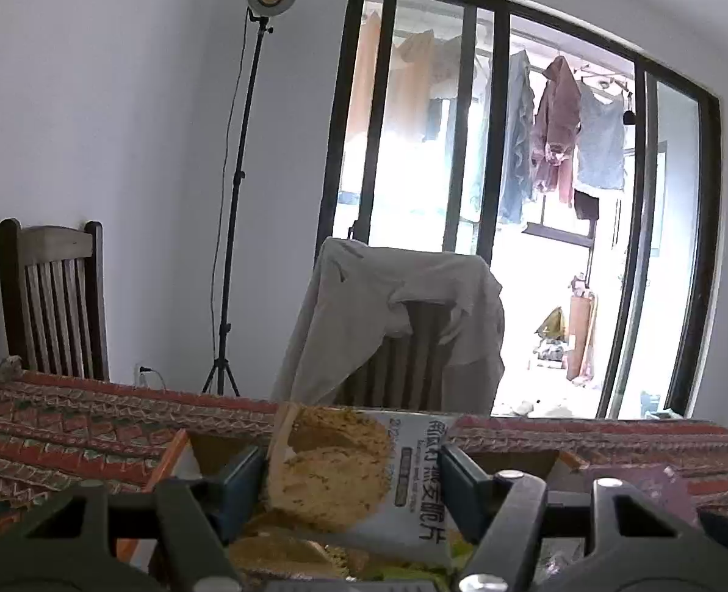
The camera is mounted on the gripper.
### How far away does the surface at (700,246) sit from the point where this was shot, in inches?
89.4 inches

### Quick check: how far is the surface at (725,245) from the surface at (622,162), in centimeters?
100.6 centimeters

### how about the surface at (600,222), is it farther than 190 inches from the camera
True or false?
False

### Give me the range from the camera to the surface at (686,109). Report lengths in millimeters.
2225 millimeters

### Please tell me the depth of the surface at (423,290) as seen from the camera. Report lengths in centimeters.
117.6 centimeters

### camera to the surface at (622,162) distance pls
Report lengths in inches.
113.0 inches

